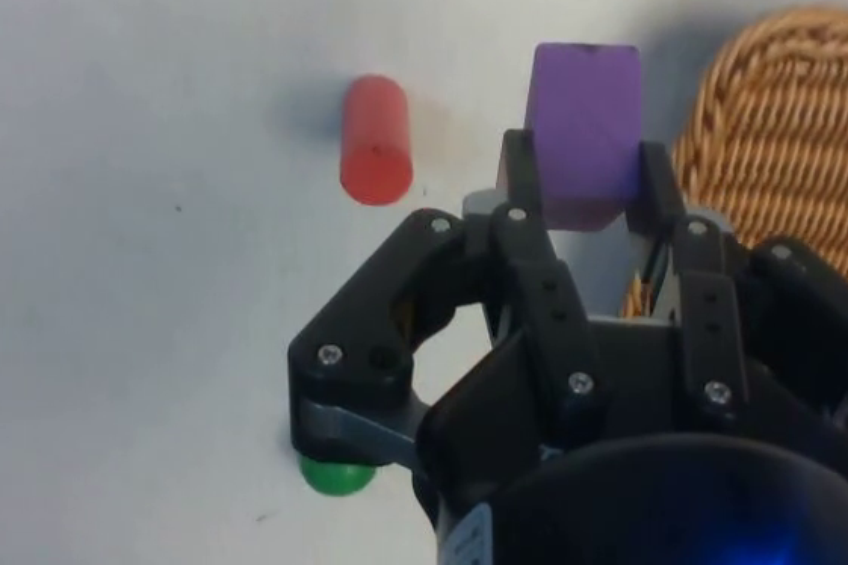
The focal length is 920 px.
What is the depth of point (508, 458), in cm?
13.4
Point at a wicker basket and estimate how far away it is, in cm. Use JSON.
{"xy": [804, 144], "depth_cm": 42.1}
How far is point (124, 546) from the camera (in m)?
0.57
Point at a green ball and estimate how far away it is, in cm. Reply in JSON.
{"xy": [331, 478], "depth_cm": 49.3}
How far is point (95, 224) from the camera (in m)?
0.43
